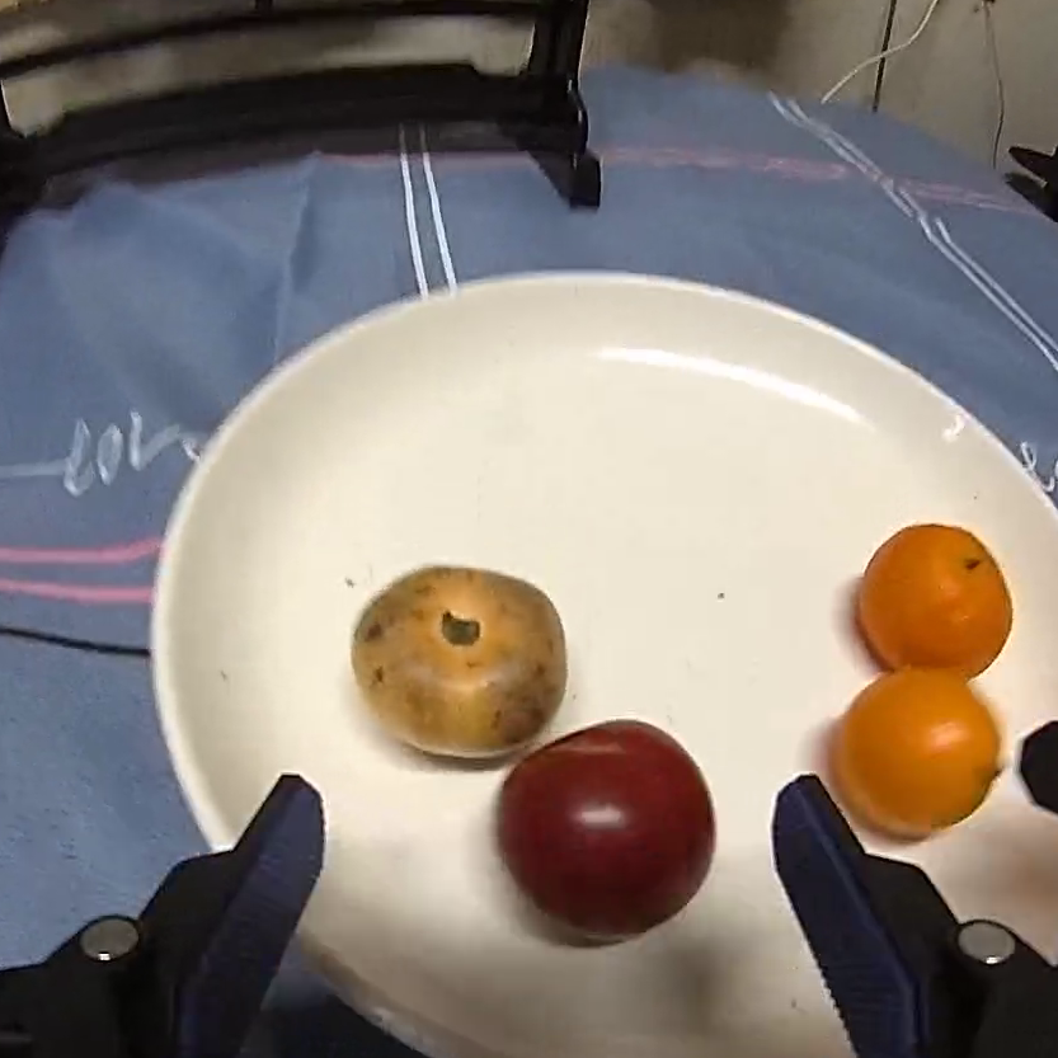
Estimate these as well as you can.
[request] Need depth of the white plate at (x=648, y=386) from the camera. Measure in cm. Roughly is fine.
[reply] 26 centimetres.
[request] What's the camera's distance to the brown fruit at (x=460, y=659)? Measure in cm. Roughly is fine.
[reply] 16 centimetres.
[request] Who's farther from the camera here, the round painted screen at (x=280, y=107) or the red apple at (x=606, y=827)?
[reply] The round painted screen.
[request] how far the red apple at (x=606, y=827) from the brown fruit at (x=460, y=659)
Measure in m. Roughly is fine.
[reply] 0.05 metres.
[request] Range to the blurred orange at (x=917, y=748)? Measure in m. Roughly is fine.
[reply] 0.15 metres.
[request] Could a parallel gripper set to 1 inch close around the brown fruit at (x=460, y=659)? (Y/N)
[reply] N.
